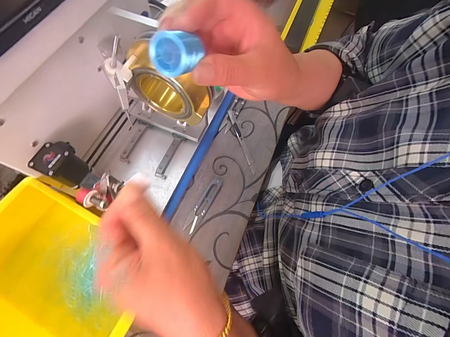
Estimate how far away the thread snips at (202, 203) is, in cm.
38.6
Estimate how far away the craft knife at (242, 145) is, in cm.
43.6
